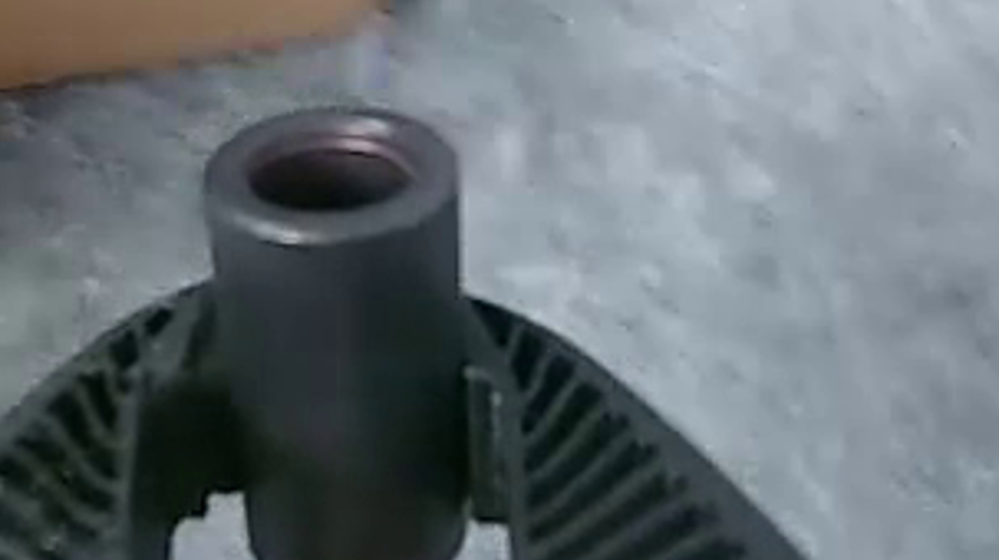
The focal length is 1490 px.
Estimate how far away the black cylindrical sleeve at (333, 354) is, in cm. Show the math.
Physical size ≈ 2.0 cm
Opposite edges: (216, 362), (466, 347)
Apparent size = √((466 - 216)² + (362 - 347)²) = 250 px
Depth = focal length · physical size / apparent size = 1490 · 2.0 / 250 = 11.9 cm
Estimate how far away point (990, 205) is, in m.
0.264
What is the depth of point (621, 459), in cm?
10.8
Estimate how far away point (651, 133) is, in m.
0.272
